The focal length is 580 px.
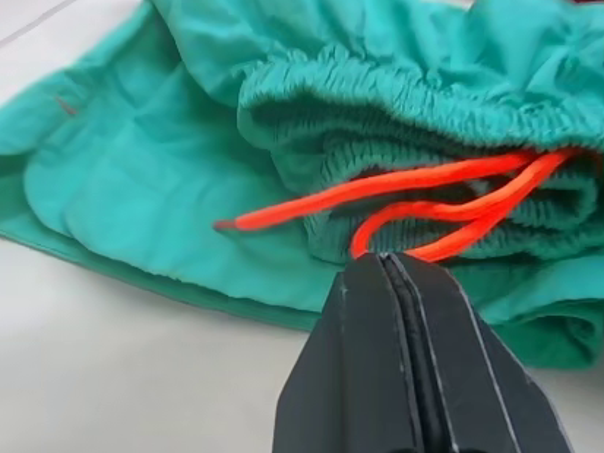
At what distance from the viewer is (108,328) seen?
0.172m

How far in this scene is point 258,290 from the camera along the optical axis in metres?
0.180

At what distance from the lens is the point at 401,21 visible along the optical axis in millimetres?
213

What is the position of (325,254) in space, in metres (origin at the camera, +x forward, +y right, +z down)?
(0.192, 0.008, 0.009)

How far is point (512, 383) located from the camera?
64mm

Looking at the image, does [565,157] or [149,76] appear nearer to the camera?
[565,157]

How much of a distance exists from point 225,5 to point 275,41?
26mm

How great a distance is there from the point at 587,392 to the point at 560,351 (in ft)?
0.047

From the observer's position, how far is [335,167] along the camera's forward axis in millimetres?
179

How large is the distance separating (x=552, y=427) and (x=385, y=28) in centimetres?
17.7

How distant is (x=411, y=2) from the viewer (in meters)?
0.218

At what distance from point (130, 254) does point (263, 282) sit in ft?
0.139

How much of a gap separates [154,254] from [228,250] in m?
0.023

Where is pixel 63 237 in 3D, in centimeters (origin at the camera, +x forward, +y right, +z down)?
(19.6, -8.0, 0.4)

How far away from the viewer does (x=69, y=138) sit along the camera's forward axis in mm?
215

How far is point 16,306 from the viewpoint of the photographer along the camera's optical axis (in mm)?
177

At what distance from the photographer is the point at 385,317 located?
0.071 meters

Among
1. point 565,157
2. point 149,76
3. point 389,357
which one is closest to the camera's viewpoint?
point 389,357

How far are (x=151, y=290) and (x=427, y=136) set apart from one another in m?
0.097

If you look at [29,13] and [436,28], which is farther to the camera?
[29,13]

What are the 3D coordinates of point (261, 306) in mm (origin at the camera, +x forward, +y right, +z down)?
(178, -13, 24)

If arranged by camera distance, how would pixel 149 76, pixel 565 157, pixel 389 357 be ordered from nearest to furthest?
pixel 389 357
pixel 565 157
pixel 149 76
